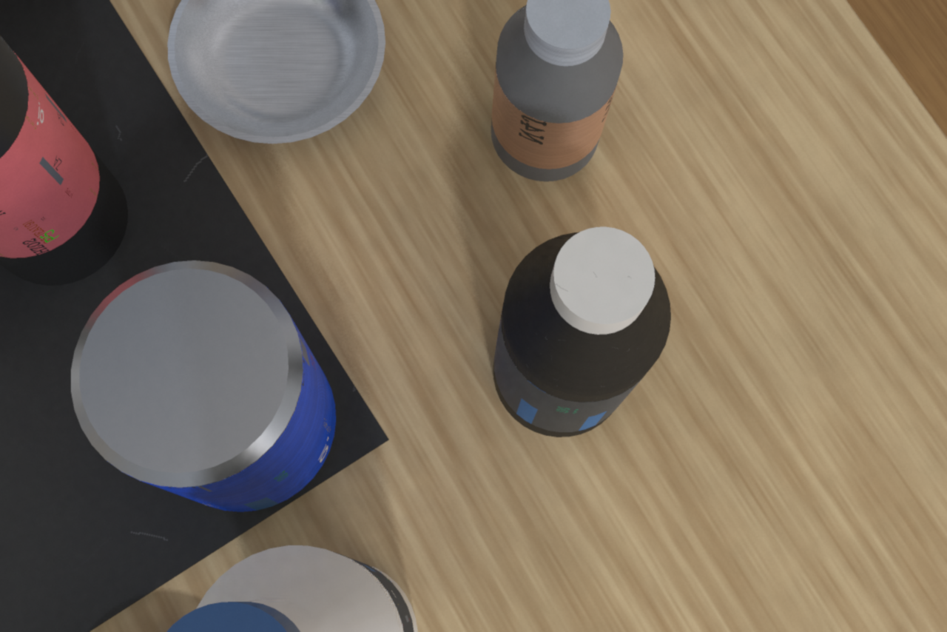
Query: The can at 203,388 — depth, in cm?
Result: 34.8 cm
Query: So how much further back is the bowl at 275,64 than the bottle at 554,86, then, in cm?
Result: 8.5 cm
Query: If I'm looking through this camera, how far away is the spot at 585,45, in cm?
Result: 38.7 cm
